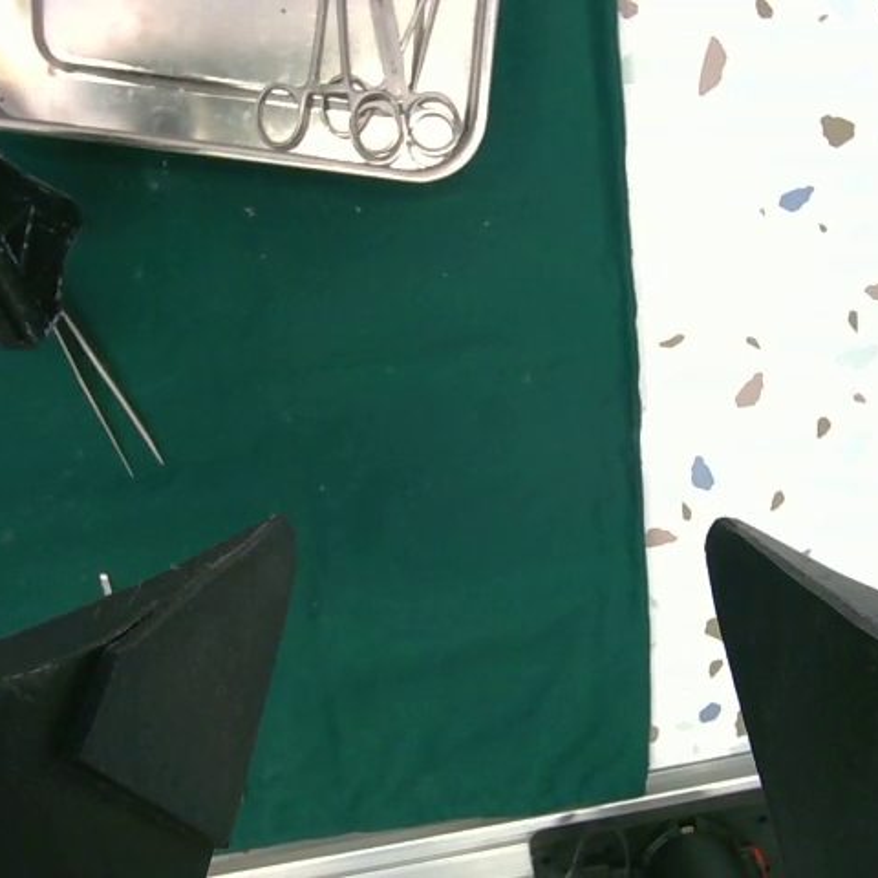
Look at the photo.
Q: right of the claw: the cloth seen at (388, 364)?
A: no
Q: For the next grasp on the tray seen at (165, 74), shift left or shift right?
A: left
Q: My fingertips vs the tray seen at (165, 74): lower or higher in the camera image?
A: lower
